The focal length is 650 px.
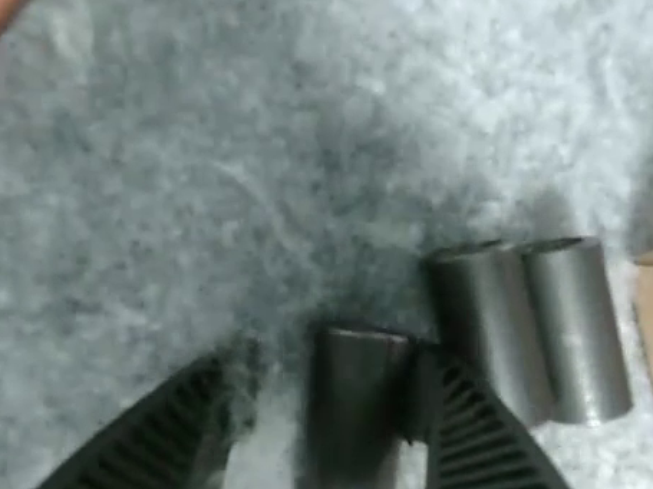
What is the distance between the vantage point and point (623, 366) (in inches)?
5.05

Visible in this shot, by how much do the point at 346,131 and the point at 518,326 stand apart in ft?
0.160

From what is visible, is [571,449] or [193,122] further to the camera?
[571,449]

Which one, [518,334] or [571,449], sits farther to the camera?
[571,449]

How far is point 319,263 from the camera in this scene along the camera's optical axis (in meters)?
0.123

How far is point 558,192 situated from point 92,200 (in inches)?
3.73

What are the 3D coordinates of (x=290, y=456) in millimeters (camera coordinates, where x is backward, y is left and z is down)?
(-122, 7, 40)

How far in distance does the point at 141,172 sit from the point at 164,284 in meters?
0.020

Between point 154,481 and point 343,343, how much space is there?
0.040m

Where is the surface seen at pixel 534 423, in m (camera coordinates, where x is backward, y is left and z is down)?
(-0.121, -0.038, 0.033)

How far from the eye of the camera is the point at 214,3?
0.117m

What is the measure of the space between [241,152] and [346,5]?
0.117ft

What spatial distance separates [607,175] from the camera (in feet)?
0.473

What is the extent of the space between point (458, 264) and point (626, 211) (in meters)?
0.050

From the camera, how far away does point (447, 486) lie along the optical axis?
9.3 cm

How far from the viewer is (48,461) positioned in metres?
0.108

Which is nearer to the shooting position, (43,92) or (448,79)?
(43,92)

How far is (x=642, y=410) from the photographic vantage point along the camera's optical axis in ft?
0.483

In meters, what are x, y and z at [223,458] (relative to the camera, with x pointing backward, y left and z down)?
(-0.112, 0.018, 0.037)

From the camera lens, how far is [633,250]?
0.146 meters

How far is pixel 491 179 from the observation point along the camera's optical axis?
0.135 m
